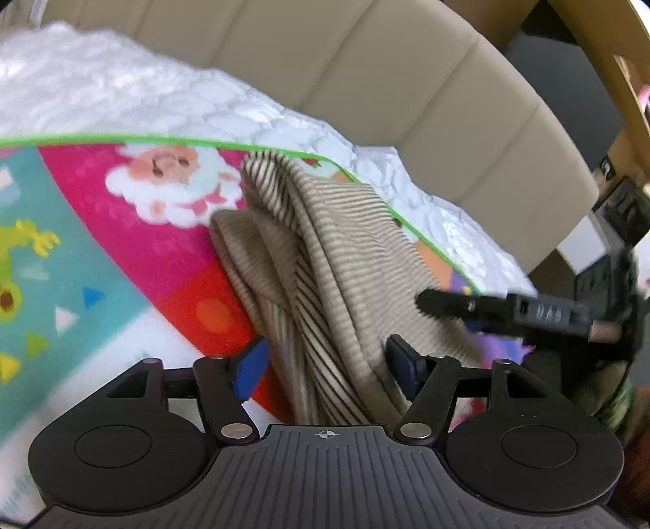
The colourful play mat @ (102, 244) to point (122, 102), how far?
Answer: Approx. 8.6 inches.
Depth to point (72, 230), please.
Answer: Approx. 5.7 inches.
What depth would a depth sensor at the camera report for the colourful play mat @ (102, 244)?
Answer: Approx. 6.1 inches.
